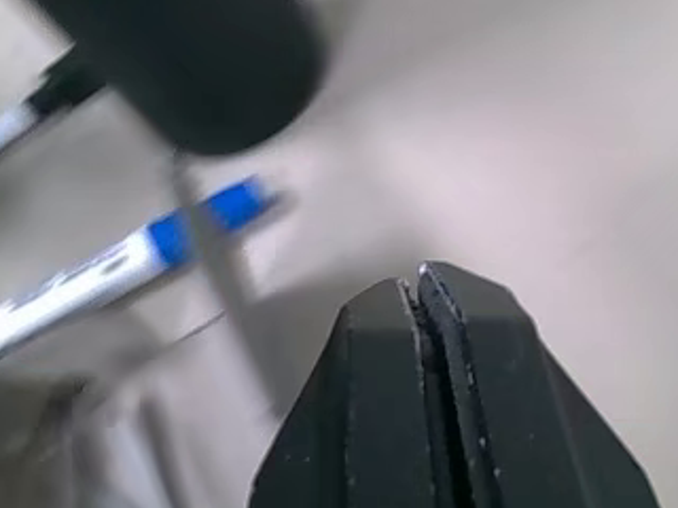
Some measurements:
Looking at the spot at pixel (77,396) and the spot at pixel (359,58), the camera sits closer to the spot at pixel (77,396).
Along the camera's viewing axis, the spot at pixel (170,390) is 20.1 centimeters out.
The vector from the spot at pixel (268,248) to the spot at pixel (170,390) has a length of 4.4 centimeters.
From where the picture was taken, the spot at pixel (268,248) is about 21.7 centimeters away.
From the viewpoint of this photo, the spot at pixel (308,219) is 21.6 centimeters away.
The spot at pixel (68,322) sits 21.6 centimeters from the camera.
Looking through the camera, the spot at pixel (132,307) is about 21.7 centimeters away.
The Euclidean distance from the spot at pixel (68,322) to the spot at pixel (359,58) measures 10.8 centimeters.
